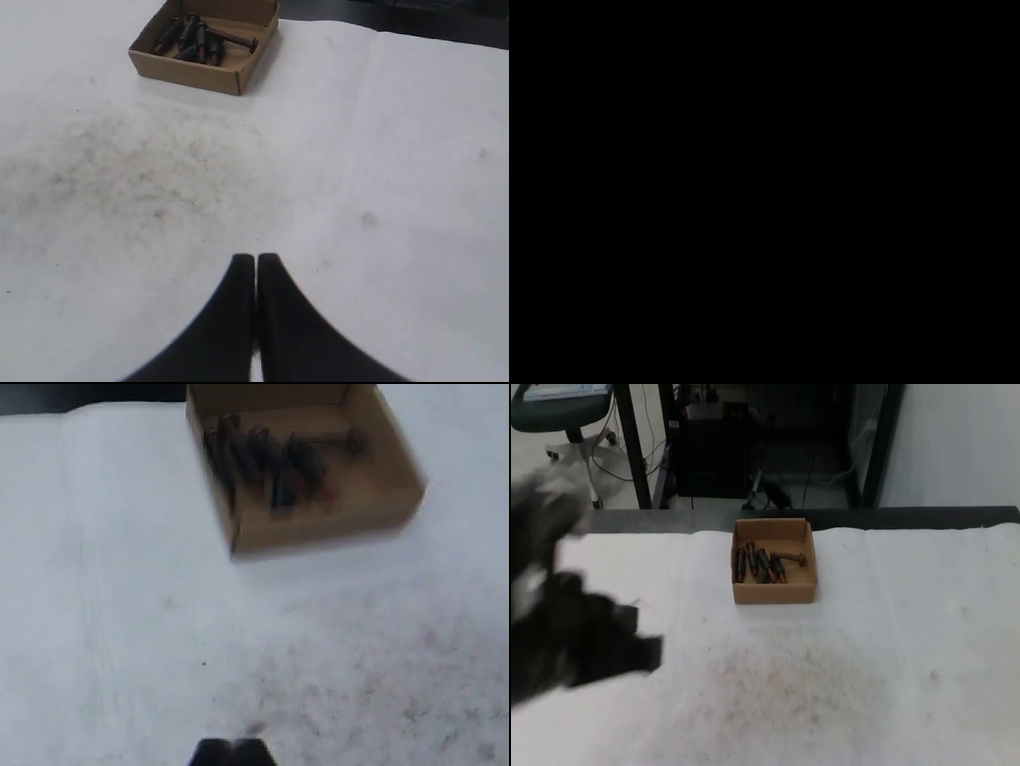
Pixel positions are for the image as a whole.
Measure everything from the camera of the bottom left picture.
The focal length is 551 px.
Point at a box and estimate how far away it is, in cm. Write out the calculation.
Position in the image: (331, 523)
Endpoints: (210, 469), (401, 435)
Apparent size = √((401 − 210)² + (469 − 435)²) = 194 px
Actual size ≈ 16.1 cm
Distance from the camera = focal length × actual size / apparent size = 551 × 16.1 / 194 = 45.7 cm
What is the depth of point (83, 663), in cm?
39.1
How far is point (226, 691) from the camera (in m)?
0.391
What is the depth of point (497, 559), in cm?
47.1
